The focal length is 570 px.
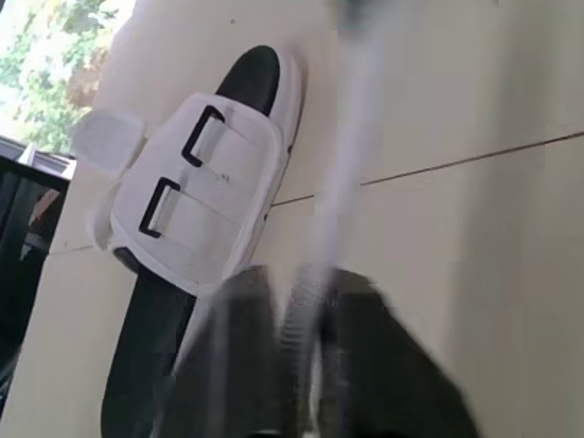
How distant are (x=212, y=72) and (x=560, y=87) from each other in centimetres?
30.5

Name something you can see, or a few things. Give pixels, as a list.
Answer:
- strap [339, 166]

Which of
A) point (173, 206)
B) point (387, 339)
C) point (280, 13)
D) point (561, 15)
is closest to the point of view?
point (387, 339)

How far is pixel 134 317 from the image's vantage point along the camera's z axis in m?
0.36

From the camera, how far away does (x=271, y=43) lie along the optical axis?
1.263 ft

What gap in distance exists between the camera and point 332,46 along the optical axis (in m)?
0.32

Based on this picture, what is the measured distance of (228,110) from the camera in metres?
0.31

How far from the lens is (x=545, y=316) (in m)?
0.18

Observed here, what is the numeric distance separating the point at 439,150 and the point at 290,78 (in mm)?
122

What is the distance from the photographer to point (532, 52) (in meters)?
0.21

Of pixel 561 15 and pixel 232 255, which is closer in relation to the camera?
pixel 561 15

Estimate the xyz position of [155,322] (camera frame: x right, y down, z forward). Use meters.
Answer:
(-0.084, 0.063, 0.337)

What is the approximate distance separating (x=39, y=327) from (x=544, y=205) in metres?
0.59

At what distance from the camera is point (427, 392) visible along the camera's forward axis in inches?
2.83

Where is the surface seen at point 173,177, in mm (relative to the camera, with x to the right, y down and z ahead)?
(-63, -22, 297)

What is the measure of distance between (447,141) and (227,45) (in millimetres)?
265

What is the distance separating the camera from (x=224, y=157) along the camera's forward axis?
303mm

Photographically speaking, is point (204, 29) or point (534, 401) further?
point (204, 29)
